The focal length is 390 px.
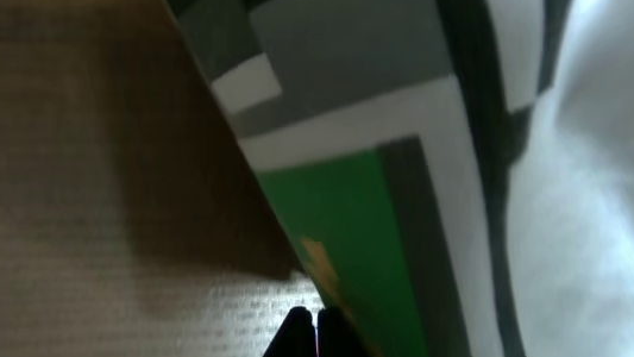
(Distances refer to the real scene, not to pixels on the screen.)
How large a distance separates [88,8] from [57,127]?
0.093ft

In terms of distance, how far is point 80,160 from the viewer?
94 millimetres

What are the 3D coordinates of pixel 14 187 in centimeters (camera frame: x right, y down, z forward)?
(-7.4, 0.2, 9.3)

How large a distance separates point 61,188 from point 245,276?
0.051m

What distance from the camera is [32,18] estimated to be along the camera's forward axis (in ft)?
0.281

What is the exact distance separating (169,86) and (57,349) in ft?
0.258

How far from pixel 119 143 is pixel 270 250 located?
0.047m

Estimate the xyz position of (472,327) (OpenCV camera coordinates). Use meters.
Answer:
(0.024, 0.023, 0.060)

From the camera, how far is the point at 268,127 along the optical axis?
0.204ft

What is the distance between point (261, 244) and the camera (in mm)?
105

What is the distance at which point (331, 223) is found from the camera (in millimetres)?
63

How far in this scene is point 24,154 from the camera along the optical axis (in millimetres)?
92

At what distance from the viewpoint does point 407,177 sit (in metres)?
0.055

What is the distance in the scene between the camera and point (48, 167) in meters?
0.093

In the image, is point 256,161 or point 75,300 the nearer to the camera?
point 256,161

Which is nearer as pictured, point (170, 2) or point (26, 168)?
point (170, 2)

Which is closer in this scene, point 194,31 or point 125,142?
point 194,31

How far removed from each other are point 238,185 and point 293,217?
0.036 m

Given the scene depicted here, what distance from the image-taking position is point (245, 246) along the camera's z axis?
0.105m

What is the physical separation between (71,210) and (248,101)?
64 mm

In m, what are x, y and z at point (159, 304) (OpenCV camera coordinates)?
(-0.043, 0.035, 0.105)
